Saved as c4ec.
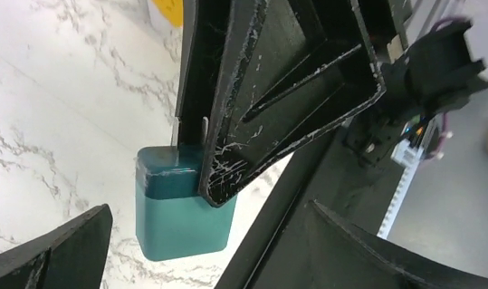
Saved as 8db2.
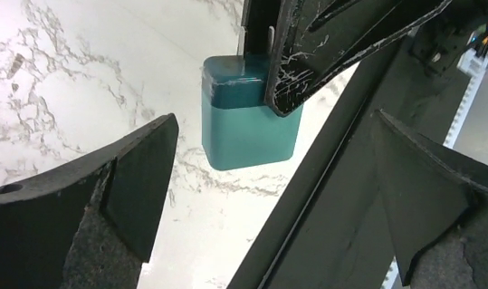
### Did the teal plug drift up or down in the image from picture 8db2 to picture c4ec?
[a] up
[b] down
b

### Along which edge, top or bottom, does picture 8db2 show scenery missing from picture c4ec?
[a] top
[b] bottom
b

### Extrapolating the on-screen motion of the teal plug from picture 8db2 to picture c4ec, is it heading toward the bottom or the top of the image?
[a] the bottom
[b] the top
a

